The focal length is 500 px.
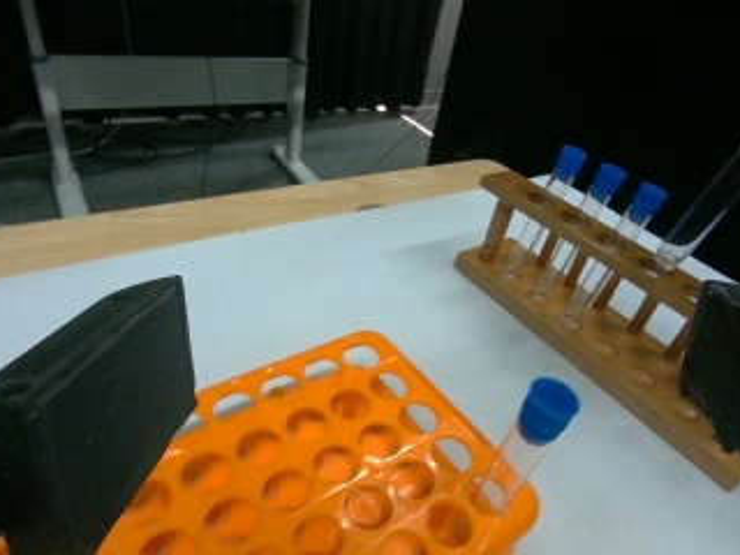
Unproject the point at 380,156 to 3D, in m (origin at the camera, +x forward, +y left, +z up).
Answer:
(2.168, -0.047, 0.524)

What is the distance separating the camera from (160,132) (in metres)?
2.001

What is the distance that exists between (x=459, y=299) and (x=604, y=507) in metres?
0.175

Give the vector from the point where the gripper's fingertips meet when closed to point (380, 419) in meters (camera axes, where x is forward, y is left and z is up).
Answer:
(0.111, 0.009, -0.056)

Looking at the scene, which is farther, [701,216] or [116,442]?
[701,216]

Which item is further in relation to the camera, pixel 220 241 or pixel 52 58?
pixel 52 58

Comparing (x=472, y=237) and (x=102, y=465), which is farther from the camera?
(x=472, y=237)

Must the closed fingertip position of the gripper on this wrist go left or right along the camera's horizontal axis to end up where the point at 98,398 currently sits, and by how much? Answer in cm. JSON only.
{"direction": "left", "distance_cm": 4.8}

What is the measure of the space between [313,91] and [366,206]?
77.41 inches

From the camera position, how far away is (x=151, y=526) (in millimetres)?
174

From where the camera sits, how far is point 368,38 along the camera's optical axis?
2.299 metres

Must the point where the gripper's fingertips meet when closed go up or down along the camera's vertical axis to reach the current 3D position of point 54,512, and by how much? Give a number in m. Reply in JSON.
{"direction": "down", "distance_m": 0.019}

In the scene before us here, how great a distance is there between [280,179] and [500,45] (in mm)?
896

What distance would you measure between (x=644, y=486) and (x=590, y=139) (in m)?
1.011

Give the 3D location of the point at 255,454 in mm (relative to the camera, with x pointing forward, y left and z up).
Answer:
(207, 47, -73)

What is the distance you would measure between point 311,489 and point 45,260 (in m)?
0.305

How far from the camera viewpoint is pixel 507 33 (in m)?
1.293

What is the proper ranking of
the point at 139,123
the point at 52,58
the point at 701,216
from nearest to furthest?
the point at 701,216
the point at 52,58
the point at 139,123

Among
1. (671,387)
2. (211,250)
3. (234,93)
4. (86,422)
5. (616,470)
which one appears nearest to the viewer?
(86,422)

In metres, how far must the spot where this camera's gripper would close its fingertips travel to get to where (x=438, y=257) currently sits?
0.321

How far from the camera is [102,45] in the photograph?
1.713 meters

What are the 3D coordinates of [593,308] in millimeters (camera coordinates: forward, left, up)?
(378, -171, -24)

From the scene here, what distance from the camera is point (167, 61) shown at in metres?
1.522

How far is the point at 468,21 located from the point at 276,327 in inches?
51.37

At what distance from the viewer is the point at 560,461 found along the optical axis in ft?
0.916

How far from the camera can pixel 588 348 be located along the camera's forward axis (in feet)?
1.117

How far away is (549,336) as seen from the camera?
1.171 feet
